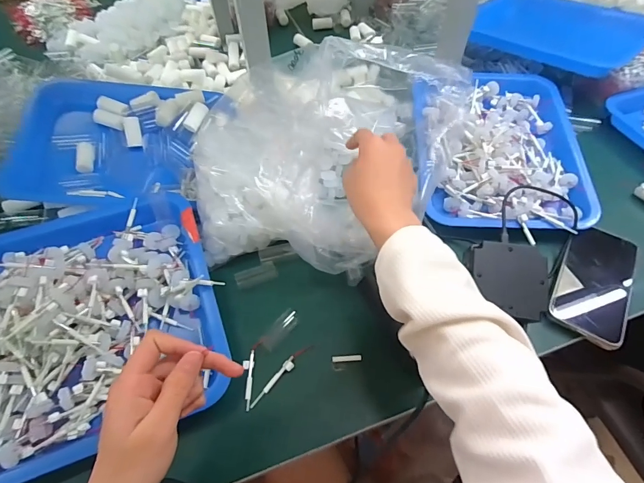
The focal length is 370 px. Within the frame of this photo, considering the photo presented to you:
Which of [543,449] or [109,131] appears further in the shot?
[109,131]

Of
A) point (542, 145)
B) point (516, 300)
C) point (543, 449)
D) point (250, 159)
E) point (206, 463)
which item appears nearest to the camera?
point (543, 449)

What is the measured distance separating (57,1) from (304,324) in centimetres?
92.8

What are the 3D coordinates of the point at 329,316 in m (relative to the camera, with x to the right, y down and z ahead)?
(0.008, 0.084, 0.417)

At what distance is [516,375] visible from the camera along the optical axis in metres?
0.238

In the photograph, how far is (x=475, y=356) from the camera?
24.8cm

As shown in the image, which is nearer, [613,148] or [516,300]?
[516,300]

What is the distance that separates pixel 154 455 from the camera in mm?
243

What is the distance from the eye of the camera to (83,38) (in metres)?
0.747

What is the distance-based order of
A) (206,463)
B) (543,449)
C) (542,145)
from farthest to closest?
(542,145) > (206,463) > (543,449)

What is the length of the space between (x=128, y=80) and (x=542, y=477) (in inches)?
30.11

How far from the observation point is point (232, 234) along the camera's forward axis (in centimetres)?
44.7

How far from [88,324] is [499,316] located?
1.266 feet

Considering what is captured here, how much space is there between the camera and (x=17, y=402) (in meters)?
0.351

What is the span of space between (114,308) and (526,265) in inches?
17.27

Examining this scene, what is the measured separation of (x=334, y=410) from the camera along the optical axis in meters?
0.381

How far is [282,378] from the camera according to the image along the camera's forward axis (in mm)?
388

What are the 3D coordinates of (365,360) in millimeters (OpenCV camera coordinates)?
(46, 127, 396)

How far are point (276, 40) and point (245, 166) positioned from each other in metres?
0.474

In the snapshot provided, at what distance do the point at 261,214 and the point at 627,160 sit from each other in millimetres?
543

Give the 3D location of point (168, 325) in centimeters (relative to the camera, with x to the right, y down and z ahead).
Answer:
(-16.9, 9.2, 41.1)

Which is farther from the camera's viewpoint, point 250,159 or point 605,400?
point 605,400

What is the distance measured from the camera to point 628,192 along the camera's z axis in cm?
52.3
